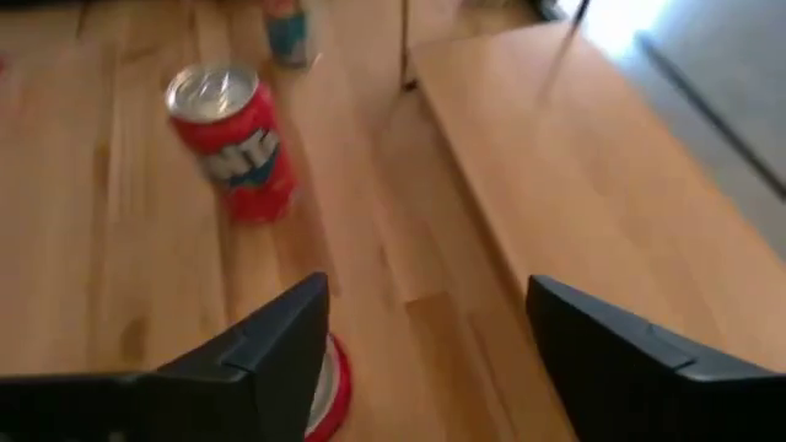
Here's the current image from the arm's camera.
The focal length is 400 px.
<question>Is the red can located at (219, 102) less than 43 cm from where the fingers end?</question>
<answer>yep</answer>
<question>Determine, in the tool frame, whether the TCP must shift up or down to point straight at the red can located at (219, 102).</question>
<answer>up</answer>
